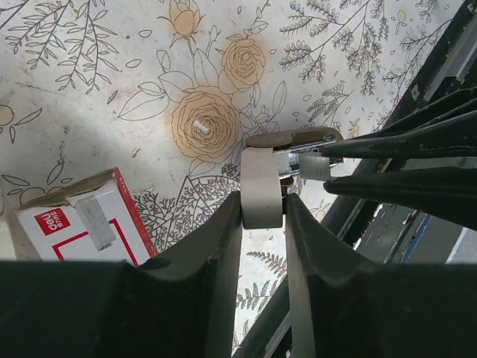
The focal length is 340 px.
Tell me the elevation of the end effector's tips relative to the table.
The tips are 4.8 cm up.
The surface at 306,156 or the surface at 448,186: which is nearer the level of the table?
It's the surface at 306,156.
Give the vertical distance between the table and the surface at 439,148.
It's 10.3 cm up.
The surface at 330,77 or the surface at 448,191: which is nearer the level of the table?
The surface at 330,77 is lower.
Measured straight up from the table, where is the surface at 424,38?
It's 0.0 cm up.
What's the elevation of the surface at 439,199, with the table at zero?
Its height is 10.3 cm.
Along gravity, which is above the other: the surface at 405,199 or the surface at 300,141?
It's the surface at 405,199.
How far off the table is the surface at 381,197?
Its height is 8.2 cm.
